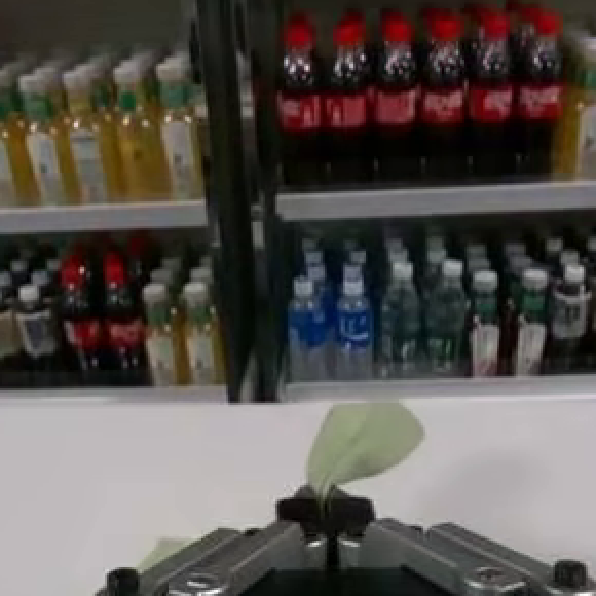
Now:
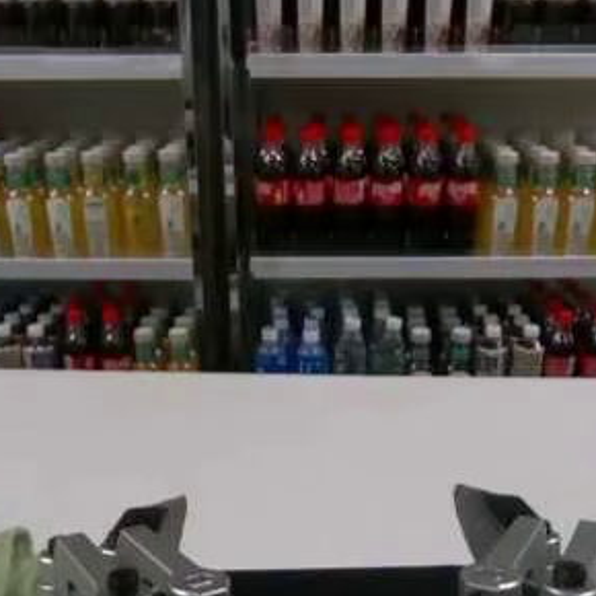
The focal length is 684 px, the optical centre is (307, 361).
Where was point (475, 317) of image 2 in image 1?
[549, 255]
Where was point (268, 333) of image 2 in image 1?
[301, 286]
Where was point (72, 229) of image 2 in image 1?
[60, 170]
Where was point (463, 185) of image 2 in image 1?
[540, 92]
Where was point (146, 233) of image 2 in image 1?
[150, 171]
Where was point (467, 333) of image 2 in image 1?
[542, 277]
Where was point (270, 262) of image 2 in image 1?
[300, 200]
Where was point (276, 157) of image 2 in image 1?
[303, 67]
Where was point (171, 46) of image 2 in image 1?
out of view
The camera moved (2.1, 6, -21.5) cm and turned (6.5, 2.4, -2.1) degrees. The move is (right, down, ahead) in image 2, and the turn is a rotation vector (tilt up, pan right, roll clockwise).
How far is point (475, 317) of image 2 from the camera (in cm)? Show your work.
In image 1: (549, 255)
Lens distortion: small
Corrected for the turn = (549, 255) rotated by (-6.5, -2.4, 2.1) degrees = (517, 342)
Parallax in x = 517 − 475 = 42 px
Pixels from centre = 517 − 307 = 210 px
Depth = (focal length × move right − pixels from centre × move ahead) / parallax = (684 × 2.1 − 210 × (-21.5)) / 42 = (1436.4 − (-4515)) / 42 = 5951.4 / 42 = 141.7 cm
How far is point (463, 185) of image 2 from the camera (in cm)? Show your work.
In image 1: (540, 92)
Lens distortion: small
Corrected for the turn = (540, 92) rotated by (-6.5, -2.4, 2.1) degrees = (509, 189)
Parallax in x = 509 − 463 = 46 px
Pixels from centre = 509 − 307 = 202 px
Depth = (focal length × move right − pixels from centre × move ahead) / parallax = (684 × 2.1 − 202 × (-21.5)) / 46 = (1436.4 − (-4343)) / 46 = 5779.4 / 46 = 125.6 cm
